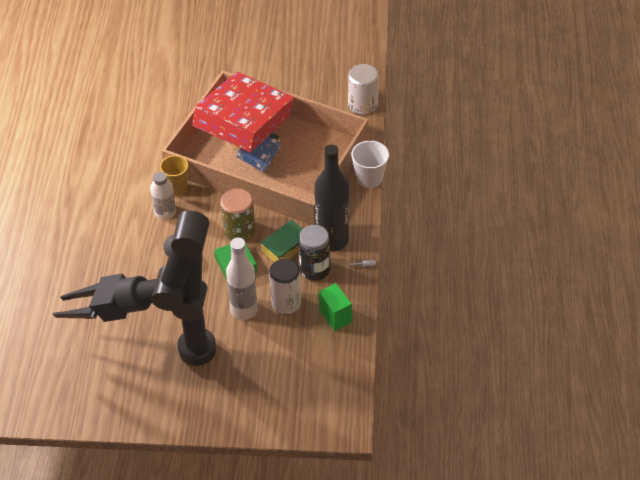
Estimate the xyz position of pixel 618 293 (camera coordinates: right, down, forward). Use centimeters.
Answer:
(88.8, 15.9, 391.1)

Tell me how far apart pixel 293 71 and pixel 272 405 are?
3.284 feet

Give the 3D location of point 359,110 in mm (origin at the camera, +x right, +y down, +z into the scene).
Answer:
(98, -321, 3261)

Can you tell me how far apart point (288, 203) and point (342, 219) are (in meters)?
0.17

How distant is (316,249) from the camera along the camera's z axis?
112.73 inches

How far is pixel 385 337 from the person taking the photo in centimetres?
382.3

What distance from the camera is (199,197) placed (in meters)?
3.11

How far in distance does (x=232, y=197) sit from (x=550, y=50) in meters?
1.98

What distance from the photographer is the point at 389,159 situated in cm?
426.2

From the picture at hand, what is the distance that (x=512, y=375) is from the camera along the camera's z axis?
12.253 ft

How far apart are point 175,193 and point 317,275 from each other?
0.42 metres

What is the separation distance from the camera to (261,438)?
2.70 m

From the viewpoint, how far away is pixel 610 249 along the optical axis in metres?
4.02

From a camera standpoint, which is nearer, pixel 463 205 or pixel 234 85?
pixel 234 85

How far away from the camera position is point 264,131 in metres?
3.09

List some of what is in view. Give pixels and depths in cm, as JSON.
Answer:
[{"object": "cup", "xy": [369, 163], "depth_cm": 314.5}, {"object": "bottle", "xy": [241, 282], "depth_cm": 278.1}]

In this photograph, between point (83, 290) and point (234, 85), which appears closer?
point (83, 290)

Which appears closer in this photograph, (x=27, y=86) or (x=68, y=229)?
(x=68, y=229)
